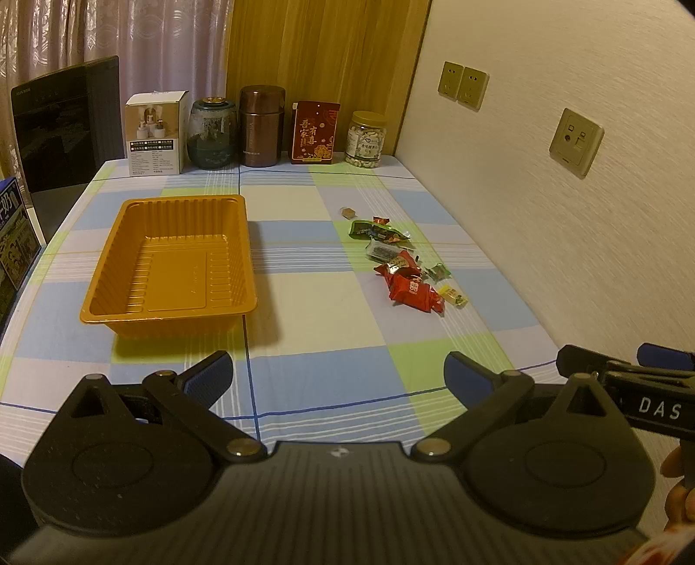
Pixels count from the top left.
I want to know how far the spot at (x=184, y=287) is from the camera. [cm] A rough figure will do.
About 43 centimetres.
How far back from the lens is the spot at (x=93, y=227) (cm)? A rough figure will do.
About 48 centimetres.
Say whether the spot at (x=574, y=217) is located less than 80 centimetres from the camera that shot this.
Yes.
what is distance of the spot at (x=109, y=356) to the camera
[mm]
About 316 millimetres.
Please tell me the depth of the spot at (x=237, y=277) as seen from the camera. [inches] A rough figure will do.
About 16 inches.
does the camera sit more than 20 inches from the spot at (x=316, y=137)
Yes.
